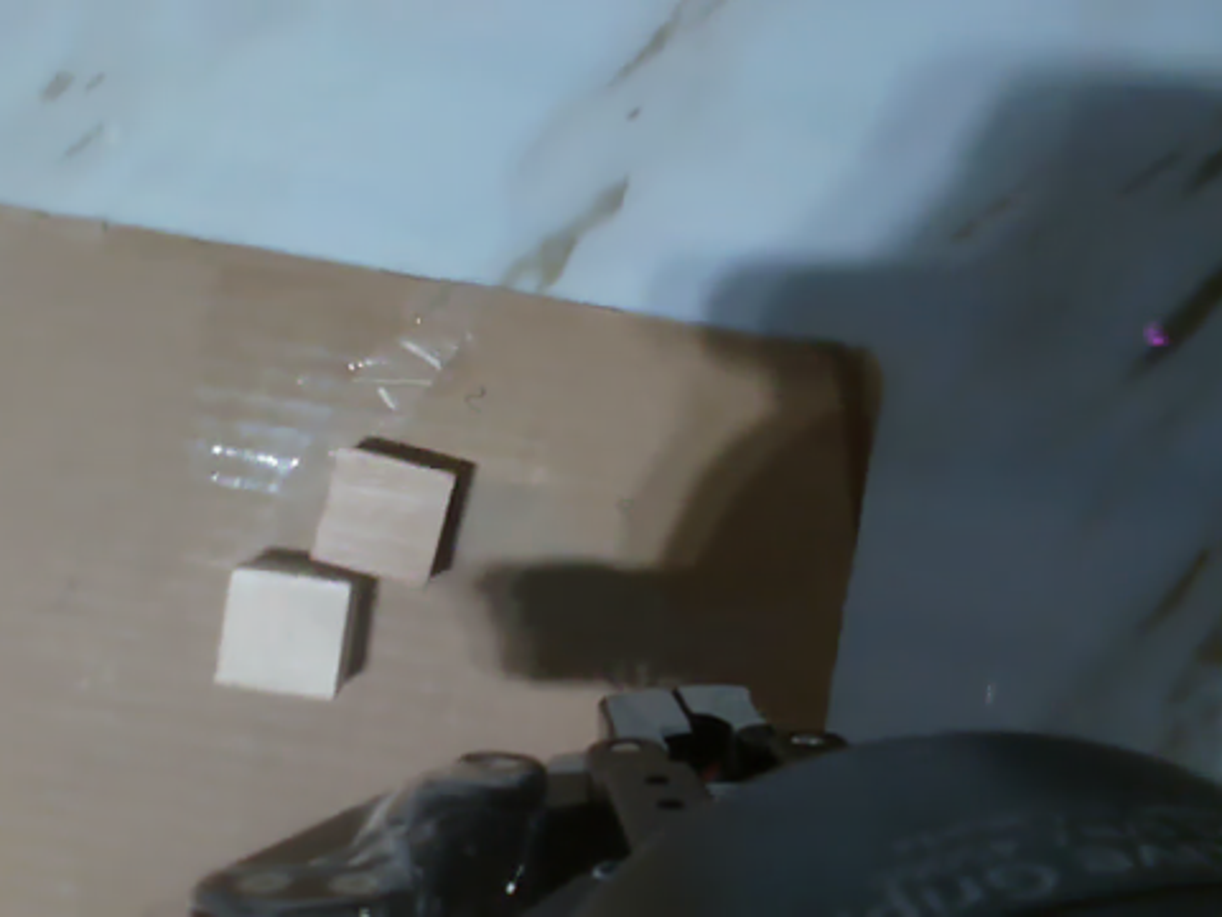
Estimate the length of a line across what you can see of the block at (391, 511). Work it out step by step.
Physical size ≈ 3.0 cm
Edge pixels: (329, 495), (447, 527)
Size in pixels = sqrt((447 - 329)^2 + (527 - 495)^2) = 122 px
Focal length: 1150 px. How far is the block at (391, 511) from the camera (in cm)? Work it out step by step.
Depth = focal length * physical size / size in pixels = 1150 * 3.0 / 122 = 28.3 cm
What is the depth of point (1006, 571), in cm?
31.9
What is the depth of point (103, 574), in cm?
31.6
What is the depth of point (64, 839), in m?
0.315
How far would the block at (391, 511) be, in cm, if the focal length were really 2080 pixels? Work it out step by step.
Depth = focal length * physical size / size in pixels = 2080 * 3.0 / 122 = 51.1 cm
